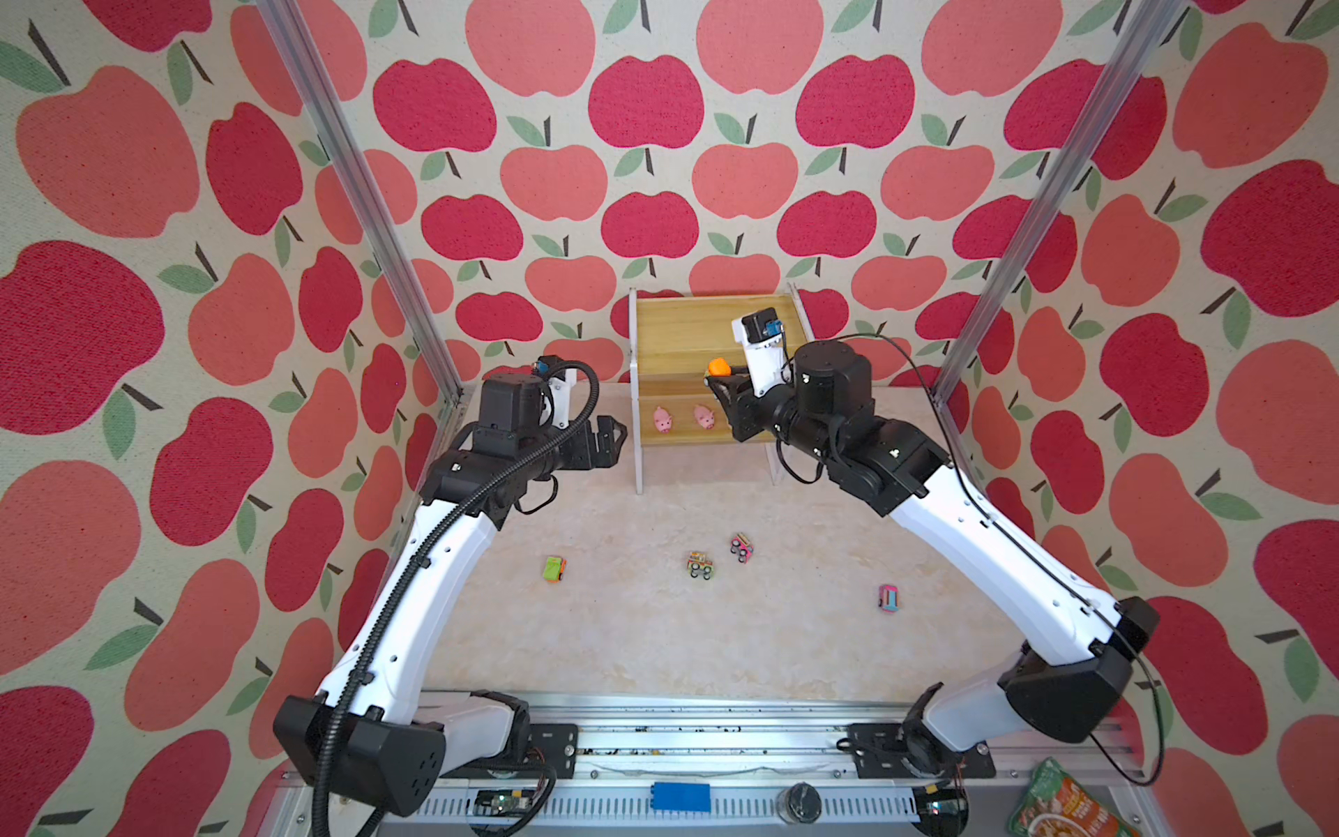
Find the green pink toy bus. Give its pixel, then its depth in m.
(698, 566), 0.915 m
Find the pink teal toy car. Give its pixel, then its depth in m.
(890, 600), 0.875 m
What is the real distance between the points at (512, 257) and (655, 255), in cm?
28.3
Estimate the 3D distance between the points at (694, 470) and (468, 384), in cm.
61.1
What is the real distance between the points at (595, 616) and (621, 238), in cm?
70.9
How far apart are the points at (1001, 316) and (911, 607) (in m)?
0.621
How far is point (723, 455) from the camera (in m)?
1.109
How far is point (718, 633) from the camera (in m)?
0.871
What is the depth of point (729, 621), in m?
0.888
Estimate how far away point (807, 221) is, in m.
0.972
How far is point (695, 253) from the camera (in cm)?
101.7
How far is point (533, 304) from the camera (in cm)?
109.6
